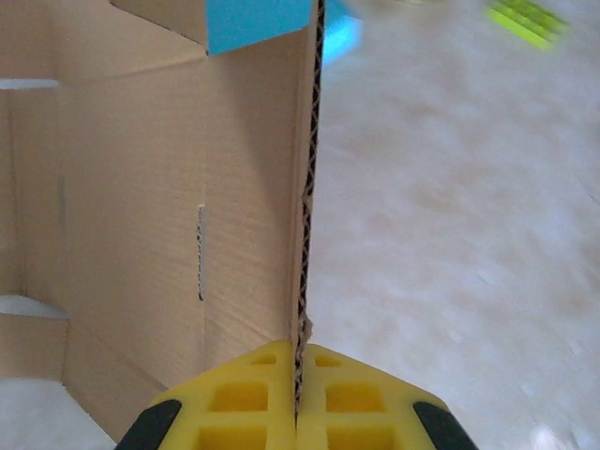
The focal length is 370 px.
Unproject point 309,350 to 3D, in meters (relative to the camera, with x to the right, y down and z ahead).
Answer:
(0.004, 0.028, 0.084)

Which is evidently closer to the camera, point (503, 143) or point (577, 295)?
point (577, 295)

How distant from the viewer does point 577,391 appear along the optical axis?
245 mm

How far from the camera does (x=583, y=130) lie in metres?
0.31

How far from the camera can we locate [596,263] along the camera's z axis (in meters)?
0.27

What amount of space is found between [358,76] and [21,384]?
0.36m

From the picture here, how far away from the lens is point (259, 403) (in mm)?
72

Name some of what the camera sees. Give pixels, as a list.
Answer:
- box [140,207]

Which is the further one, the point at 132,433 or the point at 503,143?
the point at 503,143

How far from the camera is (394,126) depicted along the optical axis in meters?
0.32

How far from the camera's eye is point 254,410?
72 mm

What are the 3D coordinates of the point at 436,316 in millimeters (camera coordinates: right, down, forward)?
(103, 64, 265)

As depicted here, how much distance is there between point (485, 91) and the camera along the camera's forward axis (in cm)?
33.0

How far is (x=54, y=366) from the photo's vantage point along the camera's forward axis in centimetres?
25.1

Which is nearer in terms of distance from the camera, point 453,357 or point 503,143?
point 453,357

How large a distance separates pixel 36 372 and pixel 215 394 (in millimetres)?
262

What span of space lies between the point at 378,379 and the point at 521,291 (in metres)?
0.25

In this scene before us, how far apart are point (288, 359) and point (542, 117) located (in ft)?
1.14
